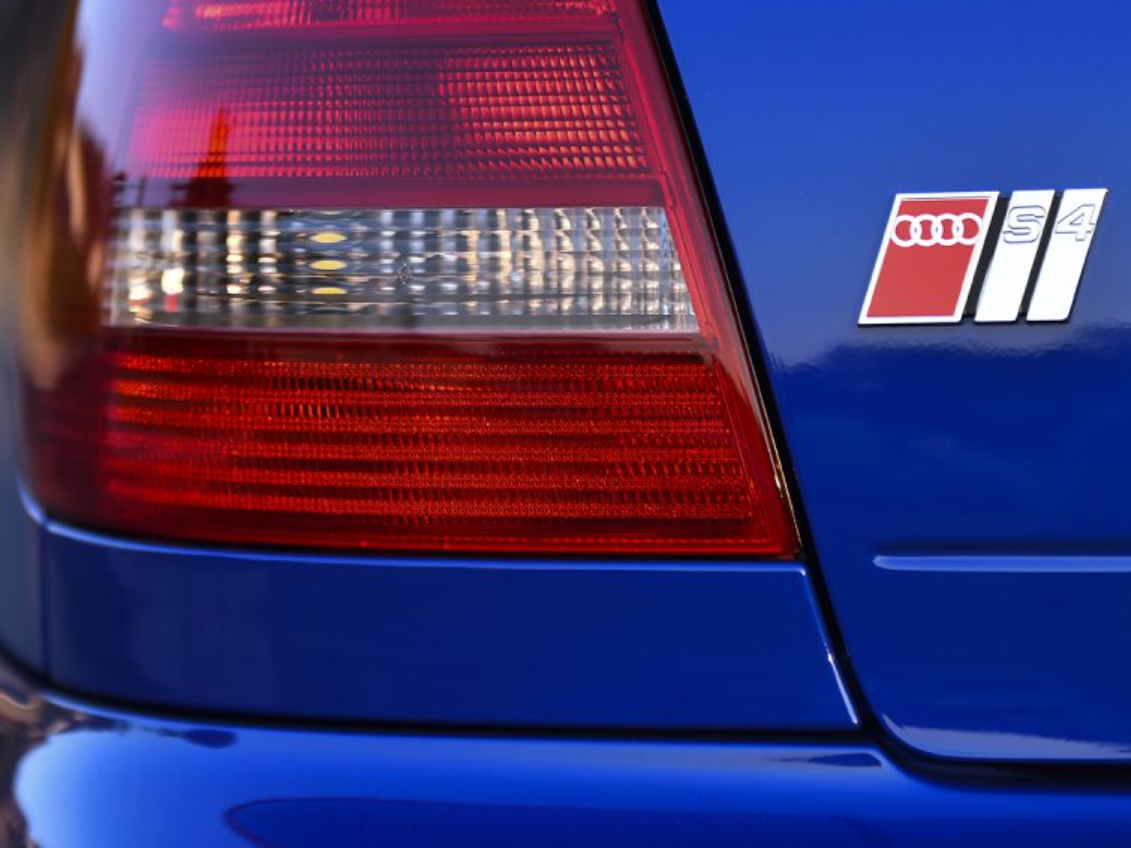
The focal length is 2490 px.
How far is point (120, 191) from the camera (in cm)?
100.4
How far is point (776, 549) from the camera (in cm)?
96.7
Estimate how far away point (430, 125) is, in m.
0.98
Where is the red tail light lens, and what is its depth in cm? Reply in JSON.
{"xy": [384, 240], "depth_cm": 97.9}
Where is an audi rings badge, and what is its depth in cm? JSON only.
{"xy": [959, 249], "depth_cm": 93.5}
